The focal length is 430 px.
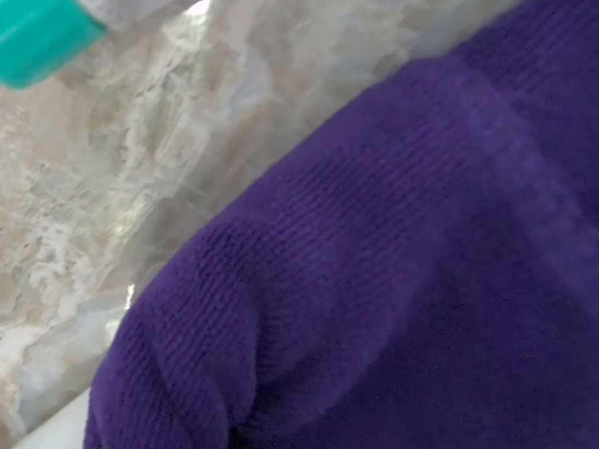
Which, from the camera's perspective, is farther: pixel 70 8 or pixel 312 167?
pixel 312 167

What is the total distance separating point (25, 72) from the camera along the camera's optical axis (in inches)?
2.39

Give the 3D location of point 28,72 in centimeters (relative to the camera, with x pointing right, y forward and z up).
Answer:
(-4.5, 6.1, 2.4)

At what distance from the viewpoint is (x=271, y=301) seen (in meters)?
0.087

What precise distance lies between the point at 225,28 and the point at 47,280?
2.90 inches

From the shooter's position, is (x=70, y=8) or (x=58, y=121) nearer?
(x=70, y=8)

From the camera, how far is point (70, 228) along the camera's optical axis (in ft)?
0.315

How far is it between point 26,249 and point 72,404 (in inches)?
1.77

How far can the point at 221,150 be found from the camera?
0.093 m

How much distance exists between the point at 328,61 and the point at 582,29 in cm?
4.3

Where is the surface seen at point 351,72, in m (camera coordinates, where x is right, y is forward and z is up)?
(0.009, 0.090, 0.029)

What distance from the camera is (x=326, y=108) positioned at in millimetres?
92

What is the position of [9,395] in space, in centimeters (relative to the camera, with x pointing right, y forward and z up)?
(-8.5, 11.2, -4.8)

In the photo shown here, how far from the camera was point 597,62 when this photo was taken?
9.1 centimetres

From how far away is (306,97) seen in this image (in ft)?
0.299

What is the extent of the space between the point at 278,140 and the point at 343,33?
0.023m

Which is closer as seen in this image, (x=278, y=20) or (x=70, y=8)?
(x=70, y=8)

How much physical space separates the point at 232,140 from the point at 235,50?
0.018 meters

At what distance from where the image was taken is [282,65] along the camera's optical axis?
88mm

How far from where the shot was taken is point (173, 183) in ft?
0.311

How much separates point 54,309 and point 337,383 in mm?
72
